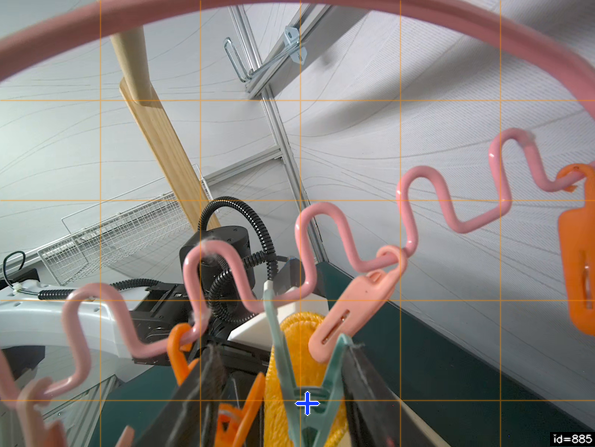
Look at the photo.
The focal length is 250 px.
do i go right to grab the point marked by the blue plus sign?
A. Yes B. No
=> A
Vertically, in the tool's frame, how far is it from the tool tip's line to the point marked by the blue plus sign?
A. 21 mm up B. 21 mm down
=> B
